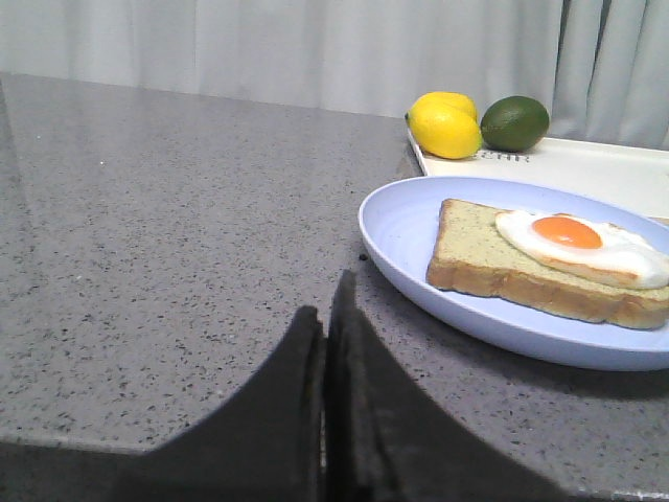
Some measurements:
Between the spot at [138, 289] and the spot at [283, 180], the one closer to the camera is the spot at [138, 289].
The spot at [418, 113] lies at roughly 56.8 centimetres from the camera.
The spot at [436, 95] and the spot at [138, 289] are 44.7 centimetres apart.
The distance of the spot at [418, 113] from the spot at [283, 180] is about 19.2 centimetres.
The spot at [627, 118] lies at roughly 76.2 centimetres from the camera.
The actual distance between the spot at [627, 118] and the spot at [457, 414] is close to 70.7 centimetres.
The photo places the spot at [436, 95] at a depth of 61.3 centimetres.
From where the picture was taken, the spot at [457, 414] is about 21.6 centimetres away.
